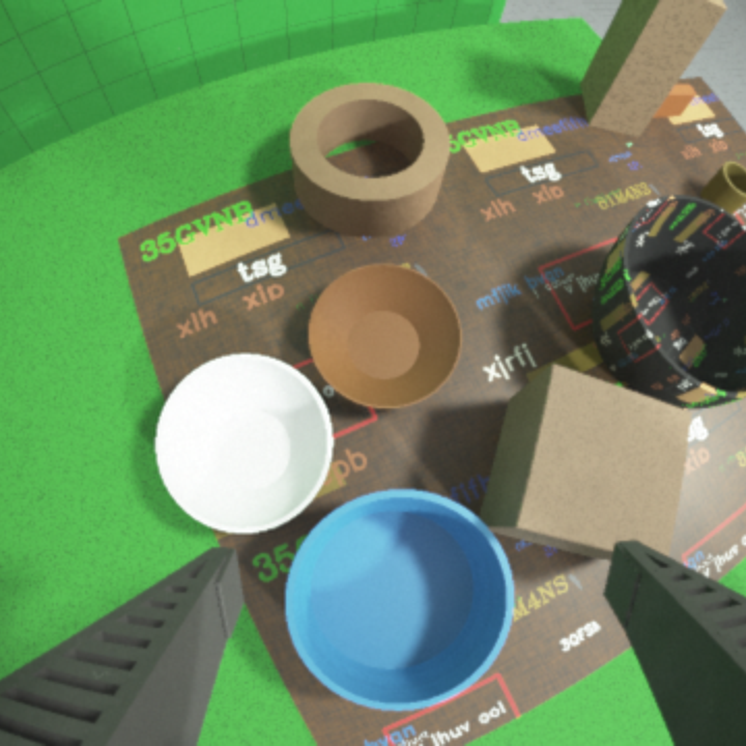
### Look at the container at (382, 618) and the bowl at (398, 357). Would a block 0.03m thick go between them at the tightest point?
Yes

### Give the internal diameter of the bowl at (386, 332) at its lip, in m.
0.09

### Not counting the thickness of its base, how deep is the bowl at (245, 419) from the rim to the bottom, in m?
0.03

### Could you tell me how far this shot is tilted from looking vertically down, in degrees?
17

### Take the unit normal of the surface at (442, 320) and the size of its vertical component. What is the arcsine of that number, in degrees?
46

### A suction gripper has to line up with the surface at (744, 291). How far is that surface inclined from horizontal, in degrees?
83

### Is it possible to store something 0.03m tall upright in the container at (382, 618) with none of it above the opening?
Yes

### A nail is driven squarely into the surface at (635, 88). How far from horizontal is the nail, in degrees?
0

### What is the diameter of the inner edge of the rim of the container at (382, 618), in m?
0.11

